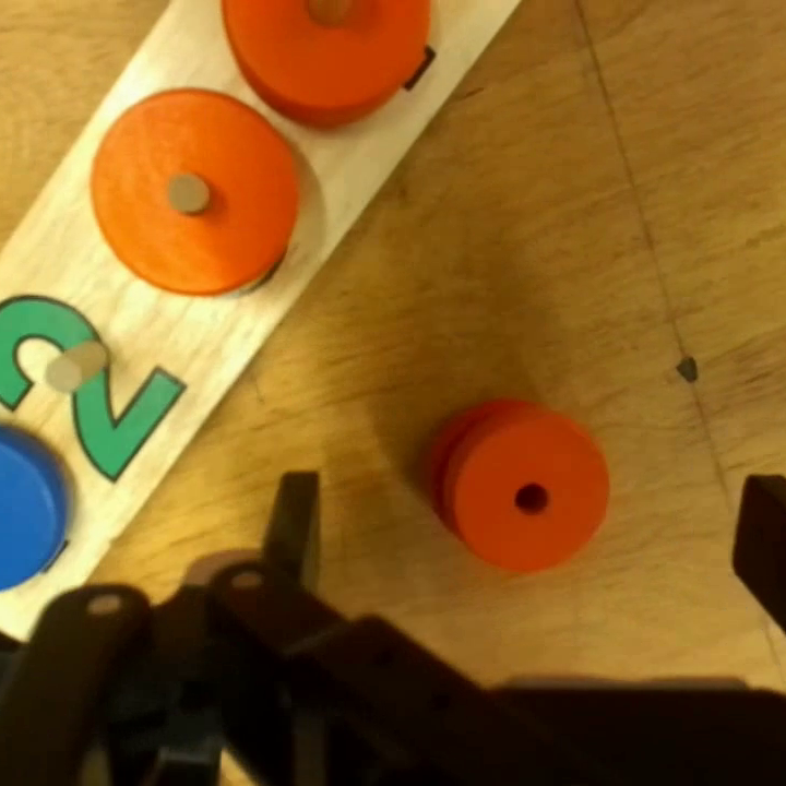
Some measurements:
Question: Tell me if the orange token seen at (197, 189) would slide into a 8 cm opening without touching the sides.
Answer: yes

